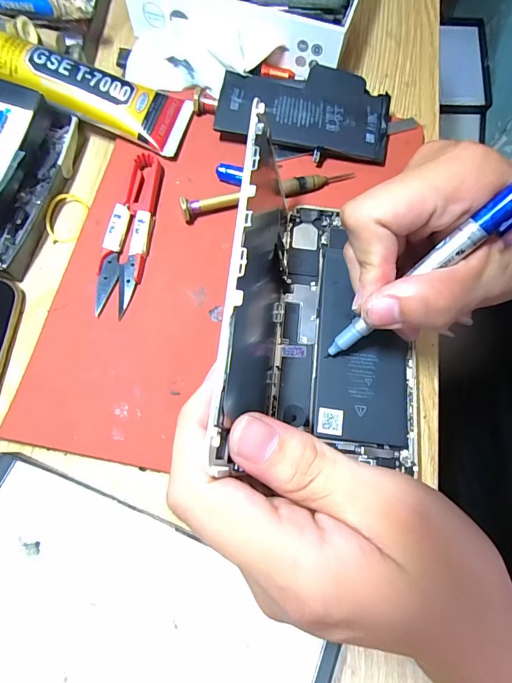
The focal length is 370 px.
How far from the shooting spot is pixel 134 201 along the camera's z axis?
0.22 meters

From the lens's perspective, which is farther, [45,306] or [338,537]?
[45,306]

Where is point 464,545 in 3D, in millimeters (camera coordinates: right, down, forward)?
(70, 68, 124)

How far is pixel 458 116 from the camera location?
70.6 cm

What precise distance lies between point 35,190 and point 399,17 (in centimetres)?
30.4

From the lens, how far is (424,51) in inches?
11.10

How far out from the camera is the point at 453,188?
0.481 ft

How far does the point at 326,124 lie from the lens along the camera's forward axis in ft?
0.77

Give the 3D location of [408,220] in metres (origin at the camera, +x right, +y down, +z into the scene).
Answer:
(0.063, -0.050, 0.153)

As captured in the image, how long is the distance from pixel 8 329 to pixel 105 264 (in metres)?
0.06

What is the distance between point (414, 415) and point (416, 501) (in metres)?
0.08

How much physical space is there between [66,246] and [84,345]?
70 mm

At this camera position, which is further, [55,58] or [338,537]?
[55,58]

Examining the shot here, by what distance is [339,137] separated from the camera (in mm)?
236

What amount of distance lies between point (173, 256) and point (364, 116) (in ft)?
0.50

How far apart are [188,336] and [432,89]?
252 mm

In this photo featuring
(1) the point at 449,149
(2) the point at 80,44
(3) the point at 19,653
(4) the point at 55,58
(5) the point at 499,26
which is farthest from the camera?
(5) the point at 499,26

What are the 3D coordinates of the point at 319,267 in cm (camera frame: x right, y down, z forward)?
(3.7, -4.3, 21.6)

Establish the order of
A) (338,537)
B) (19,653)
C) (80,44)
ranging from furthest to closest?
(80,44) → (19,653) → (338,537)

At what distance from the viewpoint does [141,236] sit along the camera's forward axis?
0.21m

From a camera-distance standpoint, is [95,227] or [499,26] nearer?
[95,227]

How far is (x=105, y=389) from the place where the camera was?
0.19m

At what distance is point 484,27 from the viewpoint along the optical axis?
696mm
